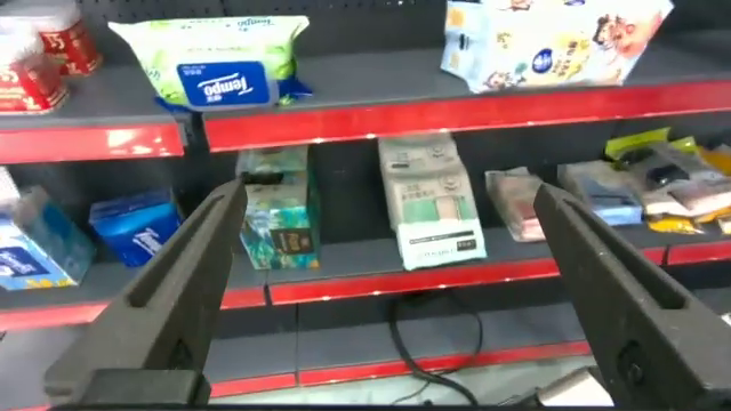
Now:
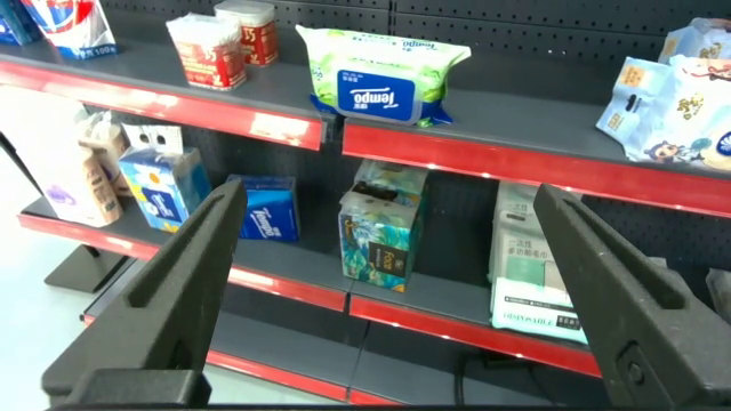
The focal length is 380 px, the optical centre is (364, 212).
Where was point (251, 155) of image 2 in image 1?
[113, 176]
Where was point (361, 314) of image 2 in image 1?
[286, 300]
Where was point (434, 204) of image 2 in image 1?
[325, 174]
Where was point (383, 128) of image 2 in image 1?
[245, 115]
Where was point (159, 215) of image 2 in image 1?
[15, 274]
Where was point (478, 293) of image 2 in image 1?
[386, 245]
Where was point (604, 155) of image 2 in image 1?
[455, 94]
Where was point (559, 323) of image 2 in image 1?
[459, 248]
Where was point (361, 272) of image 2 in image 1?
[272, 261]
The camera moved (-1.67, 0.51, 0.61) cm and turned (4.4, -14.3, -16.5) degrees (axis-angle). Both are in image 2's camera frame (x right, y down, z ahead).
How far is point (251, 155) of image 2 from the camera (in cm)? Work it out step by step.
In image 1: (113, 176)
Lens distortion: small
Corrected for the turn = (113, 176) rotated by (-4.4, 14.3, 16.5) degrees = (246, 159)
Disparity in x = 246 - 251 = -5 px, too small to triangulate
Estimated depth ~ 95.7 cm
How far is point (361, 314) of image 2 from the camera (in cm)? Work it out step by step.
In image 1: (286, 300)
Lens distortion: small
Corrected for the turn = (286, 300) rotated by (-4.4, 14.3, 16.5) degrees = (354, 316)
Disparity in x = 354 - 361 = -7 px, too small to triangulate
Estimated depth ~ 75.4 cm
